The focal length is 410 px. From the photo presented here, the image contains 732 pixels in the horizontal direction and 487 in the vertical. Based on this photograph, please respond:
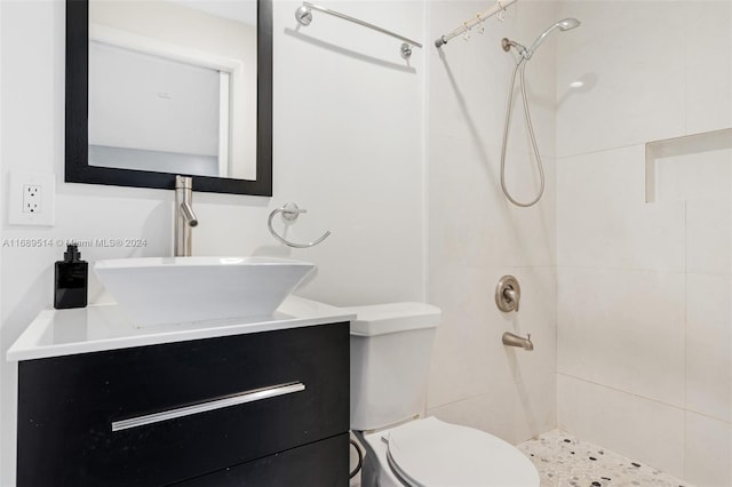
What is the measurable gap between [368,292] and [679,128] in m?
1.45

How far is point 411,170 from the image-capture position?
165 cm

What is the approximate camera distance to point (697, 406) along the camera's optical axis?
1642 millimetres

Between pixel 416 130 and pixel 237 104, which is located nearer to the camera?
pixel 237 104

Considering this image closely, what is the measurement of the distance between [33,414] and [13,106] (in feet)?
2.48

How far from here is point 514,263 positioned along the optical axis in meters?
1.94

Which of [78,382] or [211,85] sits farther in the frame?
[211,85]

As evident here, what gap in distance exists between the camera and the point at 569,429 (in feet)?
6.82

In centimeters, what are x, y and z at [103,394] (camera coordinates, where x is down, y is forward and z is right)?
(26, 70, -45)

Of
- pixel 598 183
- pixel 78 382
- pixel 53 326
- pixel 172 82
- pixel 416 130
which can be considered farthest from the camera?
pixel 598 183

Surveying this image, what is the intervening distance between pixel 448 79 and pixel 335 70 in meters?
0.54

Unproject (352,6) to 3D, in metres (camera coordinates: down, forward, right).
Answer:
(-0.87, 1.50, -0.05)

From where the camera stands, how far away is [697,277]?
1.65 meters

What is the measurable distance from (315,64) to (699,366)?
6.16 ft

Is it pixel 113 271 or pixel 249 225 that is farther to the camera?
pixel 249 225

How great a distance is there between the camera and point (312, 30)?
1.40 metres

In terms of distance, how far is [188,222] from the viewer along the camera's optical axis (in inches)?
42.8

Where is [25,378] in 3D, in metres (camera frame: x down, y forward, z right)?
(0.21, 0.64, -0.53)

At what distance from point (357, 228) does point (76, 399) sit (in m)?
0.99

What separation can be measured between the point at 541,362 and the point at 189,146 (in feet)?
6.12

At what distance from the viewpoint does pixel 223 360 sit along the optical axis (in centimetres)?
81

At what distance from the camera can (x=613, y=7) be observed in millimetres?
1920

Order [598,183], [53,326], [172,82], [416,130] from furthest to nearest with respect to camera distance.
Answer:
1. [598,183]
2. [416,130]
3. [172,82]
4. [53,326]
